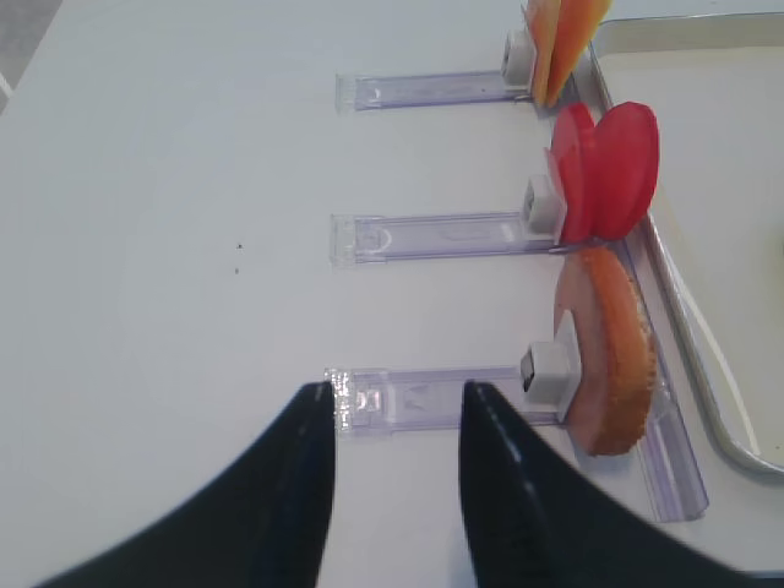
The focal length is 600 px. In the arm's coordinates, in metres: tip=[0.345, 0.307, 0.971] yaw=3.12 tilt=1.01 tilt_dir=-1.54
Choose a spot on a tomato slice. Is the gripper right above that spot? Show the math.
Tomato slice: at (627, 131)
Spot straight below the gripper: (429, 575)
Gap right in the picture ≈ 0.121 m
Gap up in the picture ≈ 0.205 m
Picture right, in the arm's axes = (cos(yaw), sin(yaw)) = (cos(3.12), sin(3.12)) = (-1.000, 0.022)
Picture up, in the arm's axes = (-sin(yaw), cos(yaw)) = (-0.022, -1.000)
Move = gap right · picture right + gap up · picture up = 0.121 · (-1.000, 0.022) + 0.205 · (-0.022, -1.000) = (-0.126, -0.202) m
New position = tip + move = (0.345, 0.307) + (-0.126, -0.202) = (0.219, 0.105) m
Distance to move = √((-0.126)² + (-0.202)²) = 0.238 m
Lined up (within 0.02 m)? 0.238 ≥ 0.02, so no
